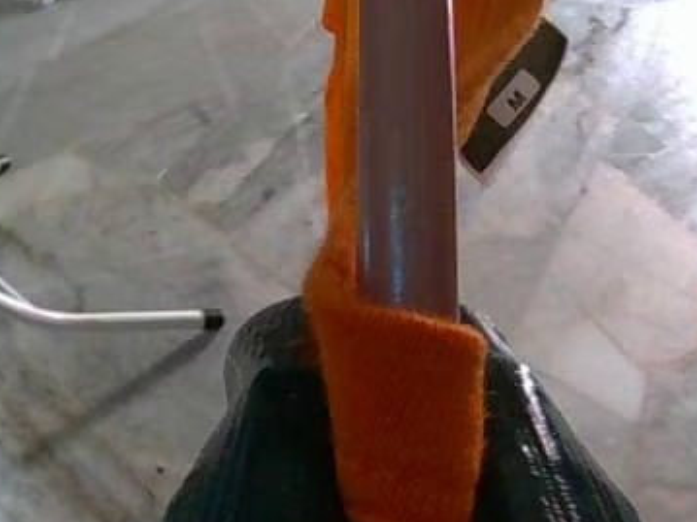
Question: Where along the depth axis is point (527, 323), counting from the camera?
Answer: roughly 100cm

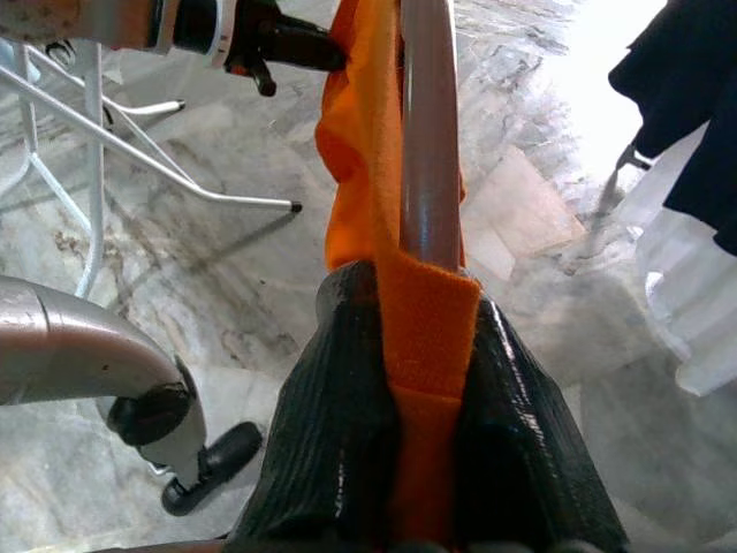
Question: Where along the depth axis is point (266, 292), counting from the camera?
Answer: roughly 102cm

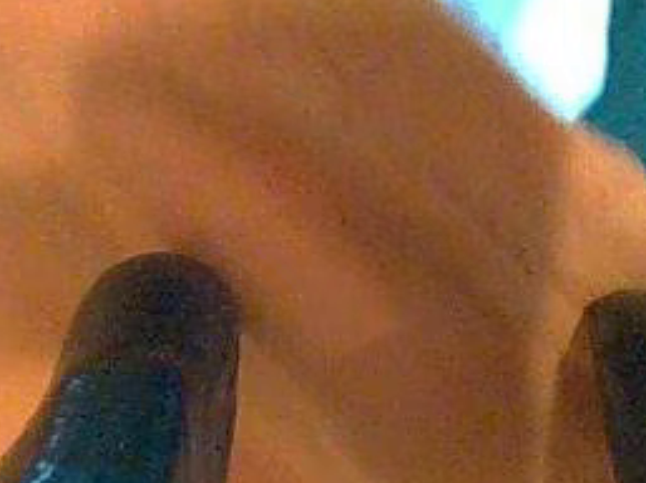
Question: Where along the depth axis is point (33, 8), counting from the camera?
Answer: roughly 10cm

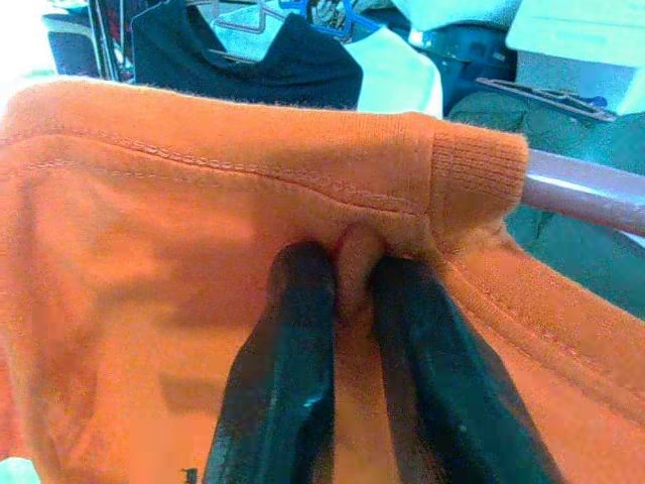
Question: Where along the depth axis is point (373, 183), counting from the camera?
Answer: roughly 8cm

